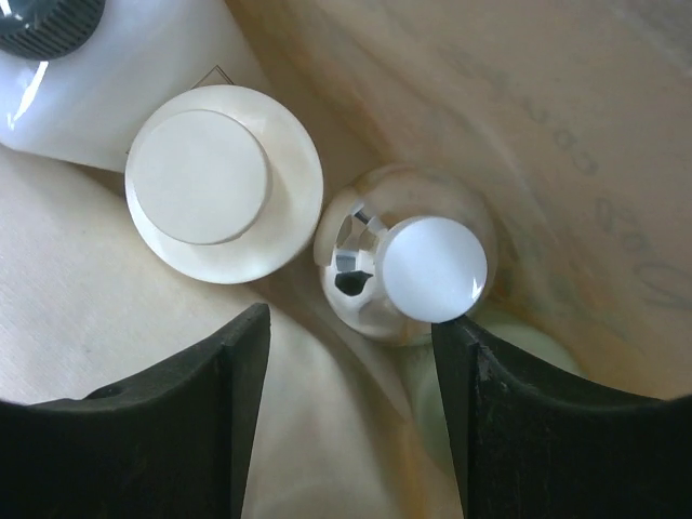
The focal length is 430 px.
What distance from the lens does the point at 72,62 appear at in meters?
0.109

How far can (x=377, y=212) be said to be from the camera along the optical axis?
15.1 centimetres

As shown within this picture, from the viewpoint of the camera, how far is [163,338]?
0.142m

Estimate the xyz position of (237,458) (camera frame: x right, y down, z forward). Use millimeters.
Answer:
(-30, 49, 108)

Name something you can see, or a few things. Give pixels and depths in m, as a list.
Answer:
- dark grey cap (49, 22): 0.096 m
- cream cap (222, 184): 0.123 m
- white cap (433, 265): 0.117 m

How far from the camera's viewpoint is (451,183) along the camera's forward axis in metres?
0.160

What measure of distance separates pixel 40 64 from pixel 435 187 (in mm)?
122

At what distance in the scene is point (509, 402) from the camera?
0.247ft

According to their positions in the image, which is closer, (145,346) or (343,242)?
(145,346)

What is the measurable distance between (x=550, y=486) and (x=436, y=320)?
0.057 m

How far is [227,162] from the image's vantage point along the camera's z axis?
0.123 m

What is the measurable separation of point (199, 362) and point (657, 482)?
0.081 m

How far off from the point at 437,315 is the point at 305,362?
0.077m

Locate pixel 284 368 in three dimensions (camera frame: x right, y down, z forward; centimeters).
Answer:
(-2.7, 4.1, 17.0)

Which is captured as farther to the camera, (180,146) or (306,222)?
(306,222)

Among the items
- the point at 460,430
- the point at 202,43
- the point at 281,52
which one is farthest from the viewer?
the point at 281,52

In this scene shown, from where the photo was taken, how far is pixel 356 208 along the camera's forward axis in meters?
0.157

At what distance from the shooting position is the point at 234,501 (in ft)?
0.344
